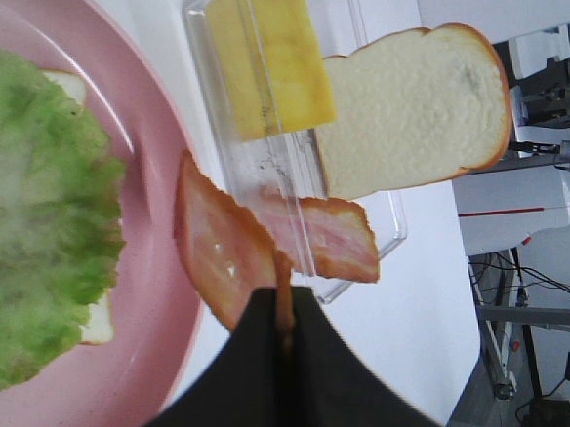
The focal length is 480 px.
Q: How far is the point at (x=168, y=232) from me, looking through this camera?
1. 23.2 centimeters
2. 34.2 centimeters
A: 1. 23.2 centimeters
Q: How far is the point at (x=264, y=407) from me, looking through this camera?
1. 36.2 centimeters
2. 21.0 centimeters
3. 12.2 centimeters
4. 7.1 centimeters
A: 4. 7.1 centimeters
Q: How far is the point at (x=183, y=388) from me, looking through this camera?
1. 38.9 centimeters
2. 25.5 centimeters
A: 2. 25.5 centimeters
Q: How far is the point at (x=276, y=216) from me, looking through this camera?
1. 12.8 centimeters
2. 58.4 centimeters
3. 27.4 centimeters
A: 3. 27.4 centimeters
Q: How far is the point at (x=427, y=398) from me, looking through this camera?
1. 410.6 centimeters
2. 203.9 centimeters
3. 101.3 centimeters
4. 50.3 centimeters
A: 4. 50.3 centimeters
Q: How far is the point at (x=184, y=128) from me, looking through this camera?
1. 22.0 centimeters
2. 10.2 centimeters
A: 1. 22.0 centimeters
